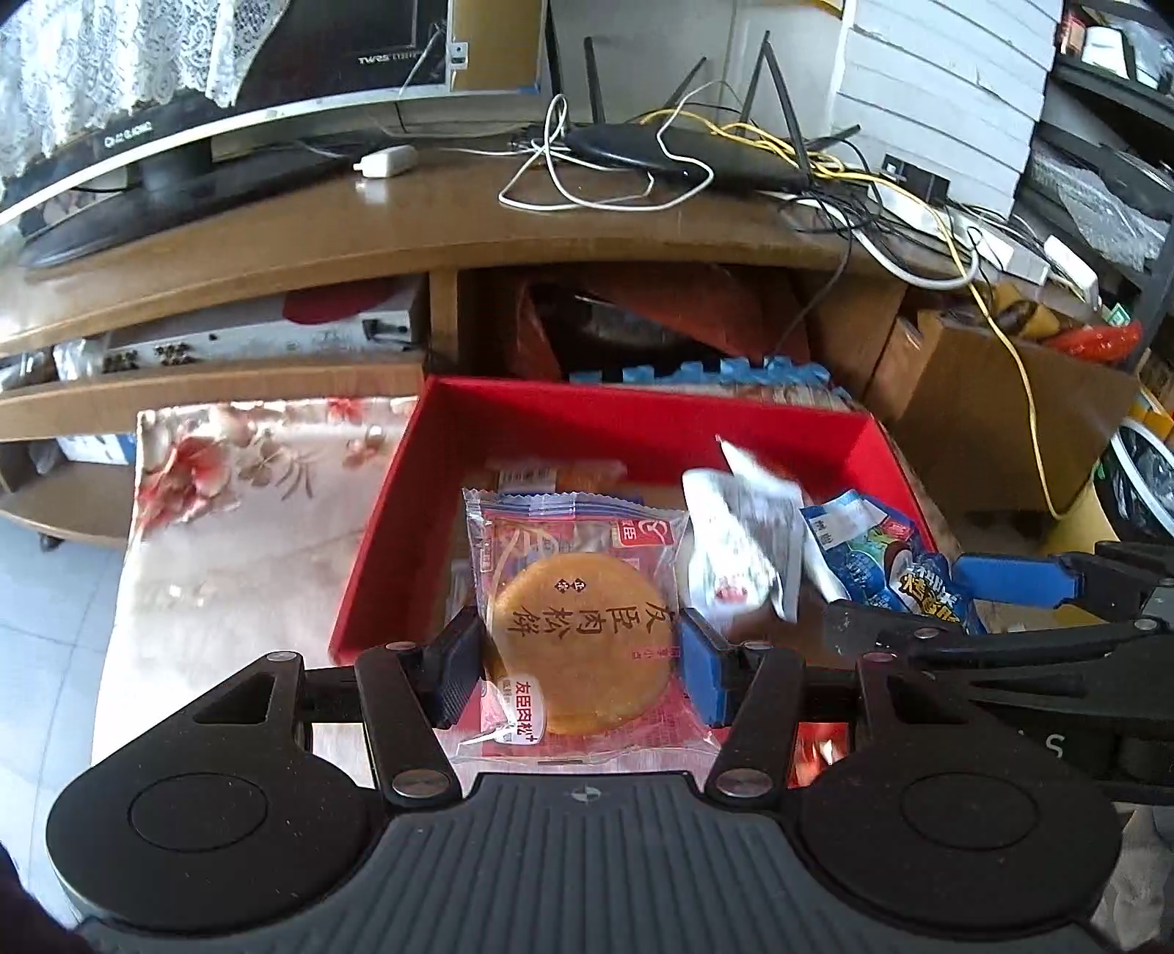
Pulling the cardboard box at column 943, row 385 to centre it in the picture: is the trailing edge its right or left side? right
Which way should the camera turn, left or right, for the cardboard box at column 943, row 385 to still be visible after whatever is at the centre of the current view has left the frame? right
